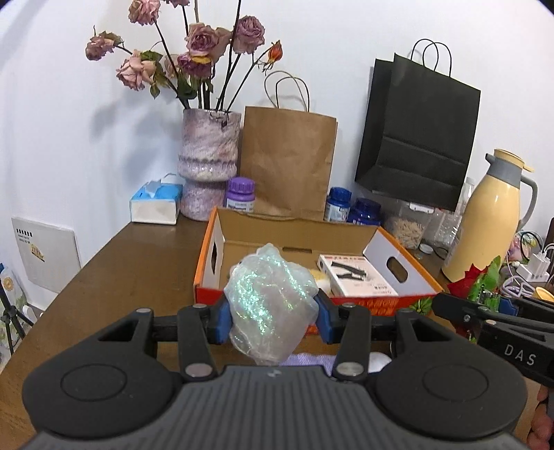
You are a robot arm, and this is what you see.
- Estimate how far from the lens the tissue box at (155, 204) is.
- ~48.8 centimeters
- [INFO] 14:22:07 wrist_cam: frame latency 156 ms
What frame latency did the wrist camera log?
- The wrist camera logged a frame latency of 156 ms.
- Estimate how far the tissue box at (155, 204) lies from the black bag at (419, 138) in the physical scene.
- ~58.5 centimeters
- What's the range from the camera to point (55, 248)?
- ~69.4 centimeters
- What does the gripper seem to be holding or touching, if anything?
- A crumpled, pale translucent bag or wrapper.
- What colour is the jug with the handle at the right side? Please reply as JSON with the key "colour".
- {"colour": "cream"}
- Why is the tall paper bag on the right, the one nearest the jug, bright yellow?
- It's black, not yellow.
